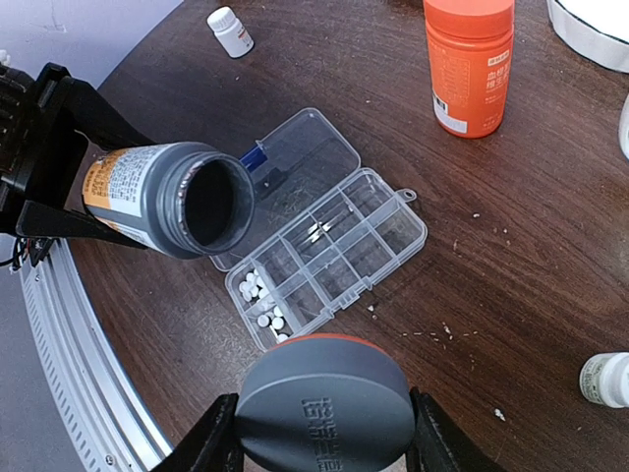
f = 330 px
Give me the depth of pixel column 341, row 351. -> 80 millimetres
Give me the depth of pixel column 83, row 97. -> 141 millimetres
Give me the depth of pixel column 561, row 201. -> 181 millimetres
